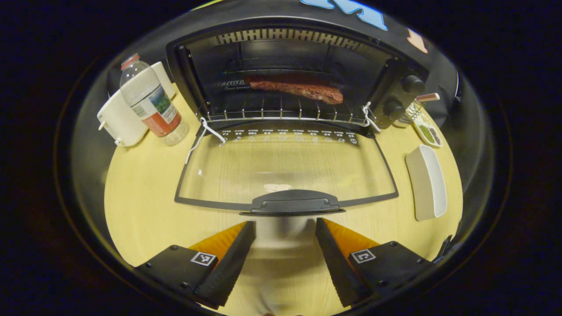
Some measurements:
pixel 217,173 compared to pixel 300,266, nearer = pixel 300,266
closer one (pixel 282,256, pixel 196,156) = pixel 282,256
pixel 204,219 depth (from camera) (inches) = 6.0
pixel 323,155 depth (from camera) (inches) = 7.8
